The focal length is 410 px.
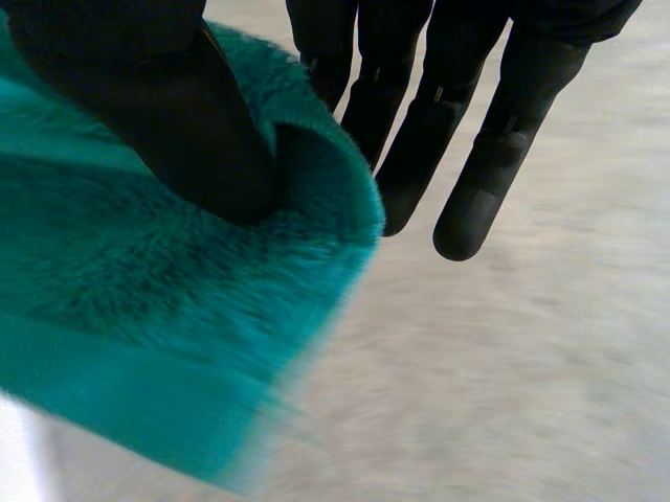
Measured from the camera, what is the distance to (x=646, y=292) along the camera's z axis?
0.509 m

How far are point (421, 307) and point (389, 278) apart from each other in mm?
51

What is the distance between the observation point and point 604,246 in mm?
521

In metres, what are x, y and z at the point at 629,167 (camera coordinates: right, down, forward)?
(0.399, -0.107, 0.547)

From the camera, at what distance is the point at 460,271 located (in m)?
0.506

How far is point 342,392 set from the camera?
18.48 inches

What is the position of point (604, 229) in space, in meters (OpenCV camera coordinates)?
(0.351, -0.023, 0.525)

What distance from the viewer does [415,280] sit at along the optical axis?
0.502m

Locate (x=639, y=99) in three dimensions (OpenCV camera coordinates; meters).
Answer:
(0.430, -0.207, 0.571)

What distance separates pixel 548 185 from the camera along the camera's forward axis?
537 millimetres

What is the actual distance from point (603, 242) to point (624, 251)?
0.093 ft

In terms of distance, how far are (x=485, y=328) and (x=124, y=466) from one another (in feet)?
1.430

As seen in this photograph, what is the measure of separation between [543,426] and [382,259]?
0.265 meters

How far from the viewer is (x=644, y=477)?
461 mm

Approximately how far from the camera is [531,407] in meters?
0.473

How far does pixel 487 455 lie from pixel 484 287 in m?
0.191

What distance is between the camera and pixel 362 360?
478 mm

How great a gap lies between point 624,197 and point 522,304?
0.680 feet
